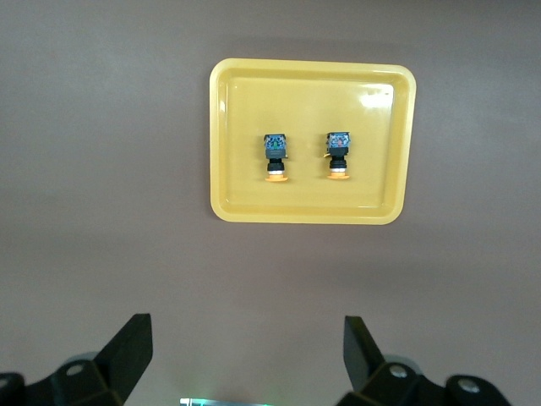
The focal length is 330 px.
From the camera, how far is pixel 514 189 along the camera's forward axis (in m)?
0.59

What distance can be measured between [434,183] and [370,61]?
24.3 cm

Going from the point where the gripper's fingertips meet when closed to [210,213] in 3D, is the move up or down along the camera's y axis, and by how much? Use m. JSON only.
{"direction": "up", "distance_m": 0.043}

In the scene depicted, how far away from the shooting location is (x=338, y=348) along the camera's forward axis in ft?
2.13

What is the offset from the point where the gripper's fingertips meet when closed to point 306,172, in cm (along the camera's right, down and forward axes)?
(7.0, -11.5, 41.4)

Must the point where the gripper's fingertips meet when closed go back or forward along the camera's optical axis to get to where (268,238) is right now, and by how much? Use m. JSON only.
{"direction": "forward", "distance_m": 0.434}

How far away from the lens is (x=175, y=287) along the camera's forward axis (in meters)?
0.61

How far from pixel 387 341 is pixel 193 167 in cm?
50.5

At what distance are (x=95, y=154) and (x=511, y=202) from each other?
0.75 meters

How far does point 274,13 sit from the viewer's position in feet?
1.71

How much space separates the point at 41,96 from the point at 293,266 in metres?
0.52

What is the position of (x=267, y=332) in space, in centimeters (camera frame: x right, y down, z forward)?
(-1.0, 25.1, 63.7)

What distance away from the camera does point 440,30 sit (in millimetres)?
534

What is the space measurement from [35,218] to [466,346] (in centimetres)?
86.0

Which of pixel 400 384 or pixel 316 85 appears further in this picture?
pixel 316 85

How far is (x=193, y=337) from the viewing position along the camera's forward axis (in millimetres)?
635

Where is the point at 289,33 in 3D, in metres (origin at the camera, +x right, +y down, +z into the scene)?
(0.027, -0.278, 0.528)

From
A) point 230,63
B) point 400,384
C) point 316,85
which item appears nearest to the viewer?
point 400,384

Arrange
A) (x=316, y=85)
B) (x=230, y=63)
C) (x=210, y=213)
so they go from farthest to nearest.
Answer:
(x=210, y=213) → (x=316, y=85) → (x=230, y=63)

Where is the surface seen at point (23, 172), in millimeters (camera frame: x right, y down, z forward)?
(-430, -56, 559)

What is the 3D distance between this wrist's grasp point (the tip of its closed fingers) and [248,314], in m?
0.49

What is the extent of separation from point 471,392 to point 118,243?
1.974 ft

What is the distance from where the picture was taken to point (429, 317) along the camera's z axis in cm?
64.1

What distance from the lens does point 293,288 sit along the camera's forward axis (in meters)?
0.62

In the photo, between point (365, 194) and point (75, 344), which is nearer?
point (365, 194)

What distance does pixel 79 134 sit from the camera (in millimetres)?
550
